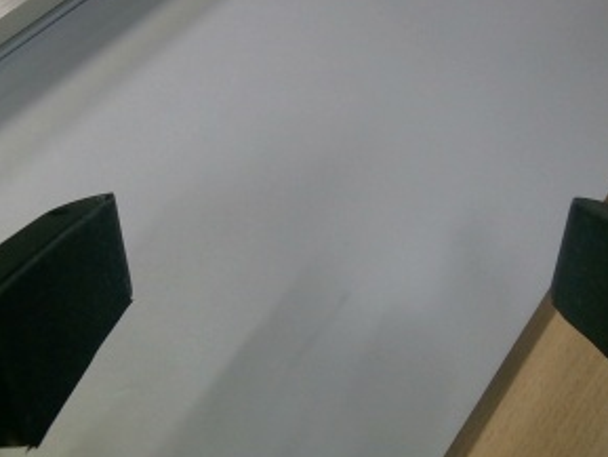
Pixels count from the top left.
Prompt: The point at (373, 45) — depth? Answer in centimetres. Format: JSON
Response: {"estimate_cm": 19.2}

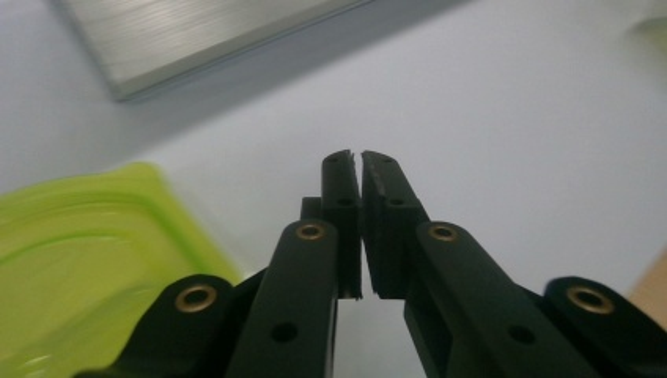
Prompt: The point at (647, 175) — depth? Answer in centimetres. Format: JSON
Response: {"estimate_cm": 20.4}

